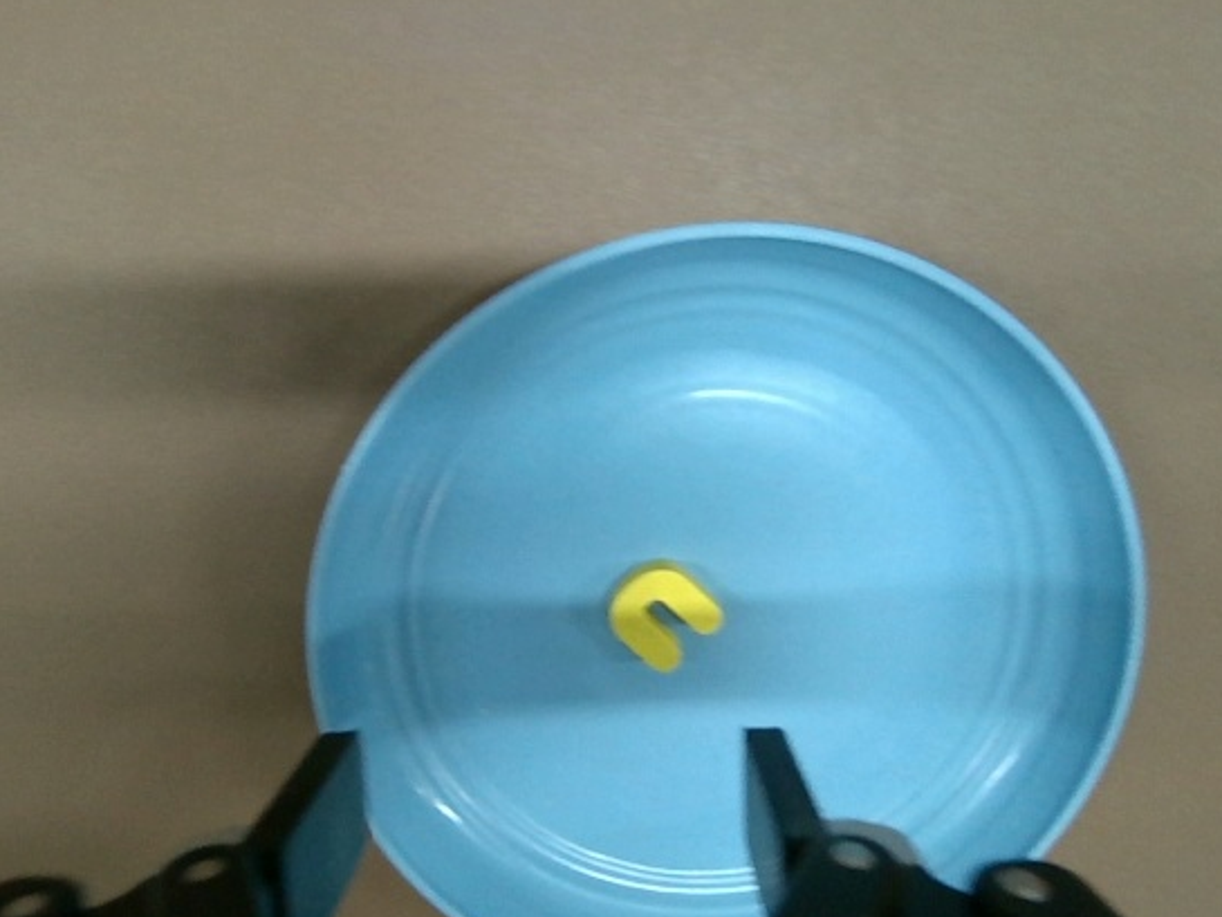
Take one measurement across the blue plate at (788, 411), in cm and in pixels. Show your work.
True size ≈ 19.1 cm
Edge pixels: (332, 728), (1108, 446)
Size in pixels = √((1108 − 332)² + (728 − 446)²) = 826 px
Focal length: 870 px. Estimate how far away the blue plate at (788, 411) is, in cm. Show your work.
Distance from the camera = focal length × true size ÷ size in pixels = 870 × 19.1 ÷ 826 = 20.1 cm
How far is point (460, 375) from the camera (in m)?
0.19
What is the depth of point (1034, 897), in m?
0.10
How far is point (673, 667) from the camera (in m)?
0.22
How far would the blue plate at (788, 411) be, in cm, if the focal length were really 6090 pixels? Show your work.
Distance from the camera = focal length × true size ÷ size in pixels = 6090 × 19.1 ÷ 826 = 140.8 cm
